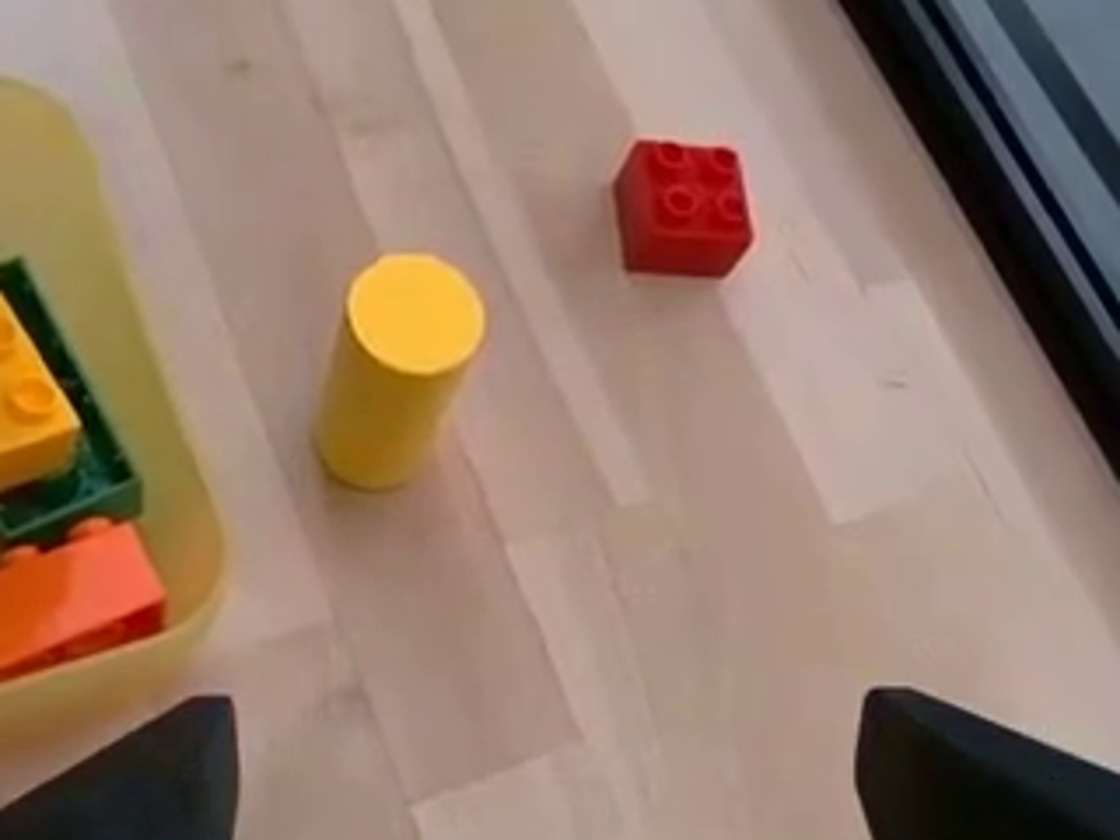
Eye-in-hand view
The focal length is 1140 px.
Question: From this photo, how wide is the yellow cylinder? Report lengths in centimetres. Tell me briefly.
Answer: I'd say 3 centimeters.

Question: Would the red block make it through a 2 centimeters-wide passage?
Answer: nope

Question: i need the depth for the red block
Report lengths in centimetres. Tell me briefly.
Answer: Estimated at 32 centimeters.

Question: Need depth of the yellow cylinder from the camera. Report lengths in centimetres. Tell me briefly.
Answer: Estimated at 23 centimeters.

